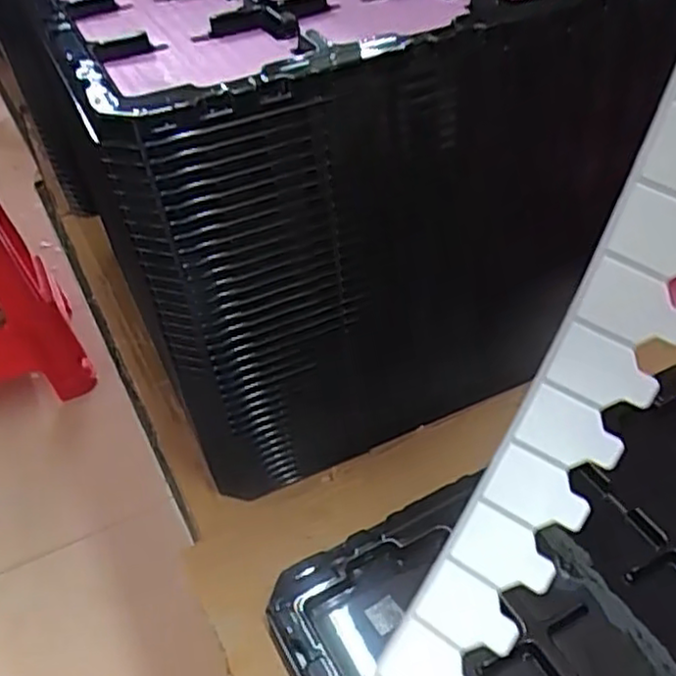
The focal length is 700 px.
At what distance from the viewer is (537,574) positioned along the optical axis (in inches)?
7.60

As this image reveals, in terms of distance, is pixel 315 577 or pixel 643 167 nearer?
pixel 643 167

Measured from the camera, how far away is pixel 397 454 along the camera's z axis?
0.480m

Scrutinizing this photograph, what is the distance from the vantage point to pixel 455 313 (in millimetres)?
524

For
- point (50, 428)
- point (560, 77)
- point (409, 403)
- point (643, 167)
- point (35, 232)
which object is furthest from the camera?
point (35, 232)

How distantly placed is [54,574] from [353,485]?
38.58 inches

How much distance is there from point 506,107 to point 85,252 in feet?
1.652

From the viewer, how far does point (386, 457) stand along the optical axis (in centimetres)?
48.3

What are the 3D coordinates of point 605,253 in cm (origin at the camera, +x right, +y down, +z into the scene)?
(7.1, -2.2, 18.5)

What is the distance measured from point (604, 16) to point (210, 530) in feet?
1.258

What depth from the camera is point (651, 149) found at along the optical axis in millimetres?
171

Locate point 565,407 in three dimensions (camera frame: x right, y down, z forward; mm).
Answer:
(66, 20, 198)

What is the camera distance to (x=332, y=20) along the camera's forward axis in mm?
398

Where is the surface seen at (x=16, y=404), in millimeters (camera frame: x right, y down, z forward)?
(-699, 146, 1547)

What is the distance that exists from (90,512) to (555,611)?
1.313m

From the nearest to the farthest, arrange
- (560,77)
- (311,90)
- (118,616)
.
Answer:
(311,90), (560,77), (118,616)

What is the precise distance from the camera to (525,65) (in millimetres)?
365

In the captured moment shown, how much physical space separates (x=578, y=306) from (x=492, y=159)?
24.6 centimetres

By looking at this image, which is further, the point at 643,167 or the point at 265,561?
the point at 265,561

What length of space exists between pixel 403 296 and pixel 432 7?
185 mm

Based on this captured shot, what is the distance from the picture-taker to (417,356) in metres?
0.558

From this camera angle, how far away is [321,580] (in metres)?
0.394

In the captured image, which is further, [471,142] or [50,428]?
[50,428]
